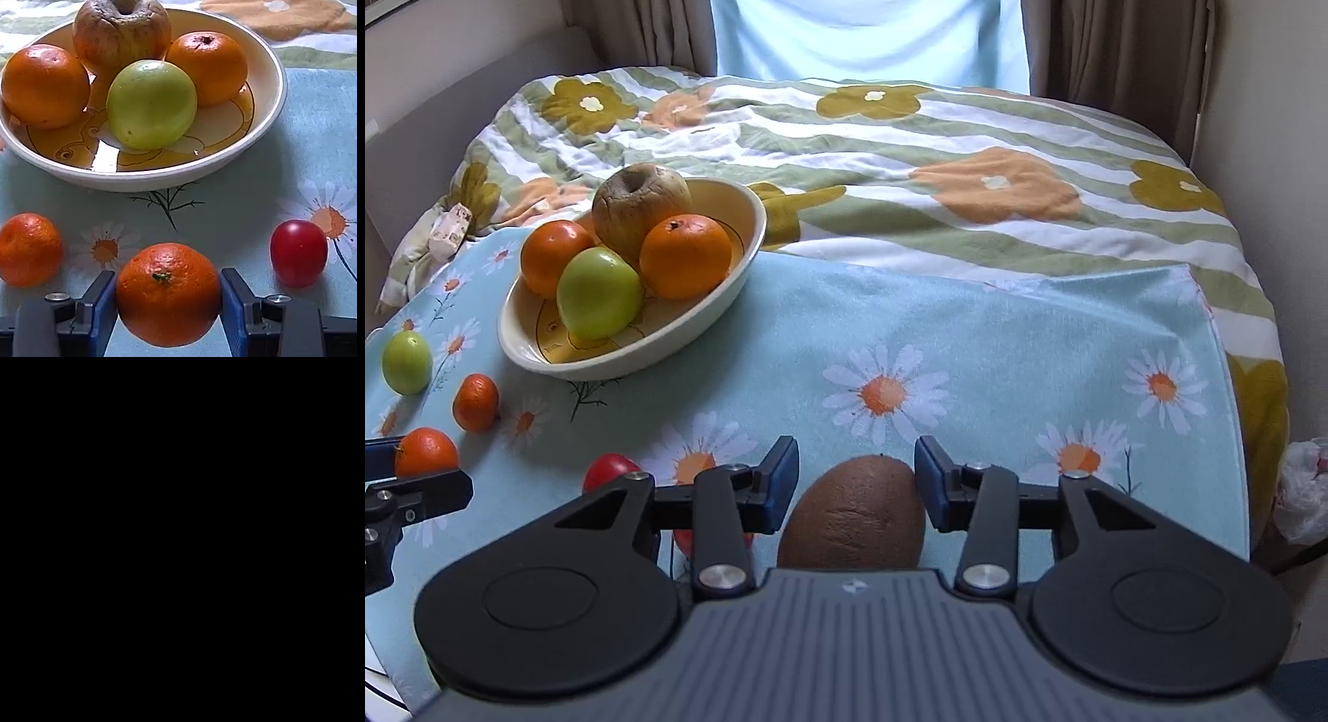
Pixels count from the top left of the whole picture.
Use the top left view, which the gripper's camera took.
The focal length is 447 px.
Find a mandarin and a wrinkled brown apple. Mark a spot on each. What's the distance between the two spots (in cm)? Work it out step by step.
Mandarin: at (168, 294), depth ≈ 12.8 cm
Wrinkled brown apple: at (121, 32), depth ≈ 28.4 cm
Difference across the image ≈ 13.5 cm
Depth difference = 28.4 − 12.8 = 15.6 cm
Total distance = √(difference across the image² + depth difference²) = √(13.5² + 15.6²) = 20.6 cm
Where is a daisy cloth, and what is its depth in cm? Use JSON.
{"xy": [354, 113], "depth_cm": 31.0}
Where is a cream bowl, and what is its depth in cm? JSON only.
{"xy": [255, 137], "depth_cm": 24.2}
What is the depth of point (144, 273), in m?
0.13
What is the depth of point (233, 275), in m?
0.13
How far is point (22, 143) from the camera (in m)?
0.27
